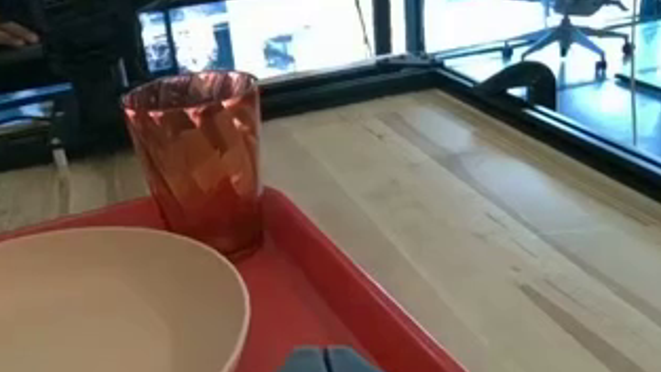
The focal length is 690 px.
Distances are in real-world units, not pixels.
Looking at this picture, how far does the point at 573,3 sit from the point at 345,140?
3.250 m

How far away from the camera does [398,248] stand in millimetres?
469

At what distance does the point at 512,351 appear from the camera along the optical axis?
0.356m

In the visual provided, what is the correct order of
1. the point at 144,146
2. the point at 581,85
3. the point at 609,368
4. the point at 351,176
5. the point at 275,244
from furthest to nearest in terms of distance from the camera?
the point at 581,85
the point at 351,176
the point at 275,244
the point at 144,146
the point at 609,368

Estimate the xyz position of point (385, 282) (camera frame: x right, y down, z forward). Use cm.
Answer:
(3.3, 6.1, 42.9)

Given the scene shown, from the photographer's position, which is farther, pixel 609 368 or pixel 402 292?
pixel 402 292

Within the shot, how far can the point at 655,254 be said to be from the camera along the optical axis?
43.6 cm

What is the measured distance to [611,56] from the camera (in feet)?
13.181

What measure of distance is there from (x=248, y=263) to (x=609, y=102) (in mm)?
3529

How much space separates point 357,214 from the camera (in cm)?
52.3

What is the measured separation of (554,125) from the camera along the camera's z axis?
62.6 centimetres

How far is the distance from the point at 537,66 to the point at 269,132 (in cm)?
27.4

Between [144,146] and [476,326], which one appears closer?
[476,326]

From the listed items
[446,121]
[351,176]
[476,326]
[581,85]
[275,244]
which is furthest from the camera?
[581,85]

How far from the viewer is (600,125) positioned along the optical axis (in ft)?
11.037

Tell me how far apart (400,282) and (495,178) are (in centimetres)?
17.5

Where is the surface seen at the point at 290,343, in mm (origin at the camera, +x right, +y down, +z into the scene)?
(-23, 87, 373)

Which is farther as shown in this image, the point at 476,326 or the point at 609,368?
the point at 476,326

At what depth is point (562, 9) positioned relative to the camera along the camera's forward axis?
3.617 metres

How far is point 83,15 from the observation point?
528 millimetres

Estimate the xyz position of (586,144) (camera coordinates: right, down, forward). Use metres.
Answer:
(0.205, -0.031, 0.584)

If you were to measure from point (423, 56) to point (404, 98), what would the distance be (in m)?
0.095

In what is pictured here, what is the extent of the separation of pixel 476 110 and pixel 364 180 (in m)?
0.200
